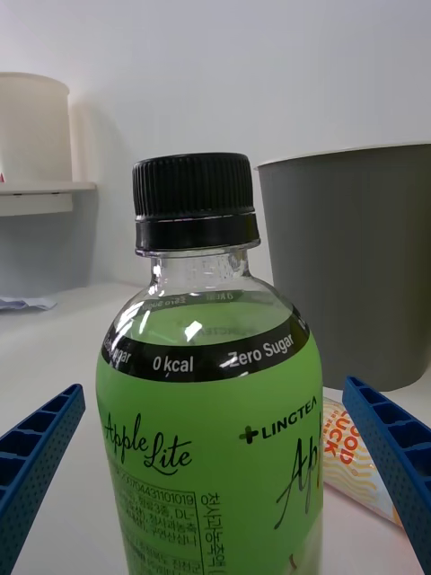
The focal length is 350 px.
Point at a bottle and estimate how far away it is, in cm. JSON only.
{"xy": [210, 406], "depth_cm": 7.2}
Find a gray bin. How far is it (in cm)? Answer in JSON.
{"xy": [355, 248], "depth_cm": 30.8}
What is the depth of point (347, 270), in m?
0.318
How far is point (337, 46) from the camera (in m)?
0.435
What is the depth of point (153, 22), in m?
0.634
